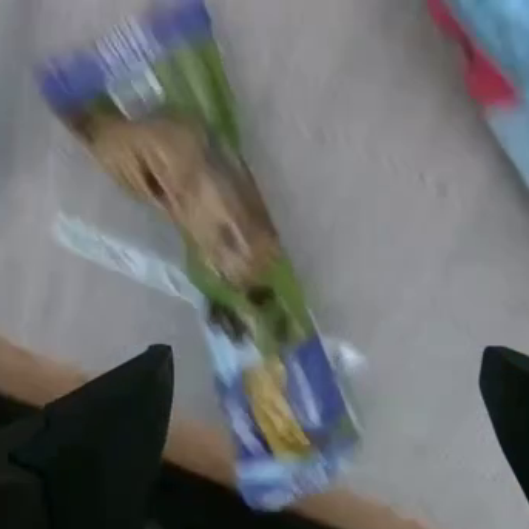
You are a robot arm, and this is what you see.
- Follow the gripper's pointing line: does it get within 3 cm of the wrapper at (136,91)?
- no
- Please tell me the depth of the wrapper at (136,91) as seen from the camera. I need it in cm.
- 11.5 cm
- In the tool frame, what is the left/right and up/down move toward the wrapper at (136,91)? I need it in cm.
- left by 4.4 cm, up by 5.6 cm
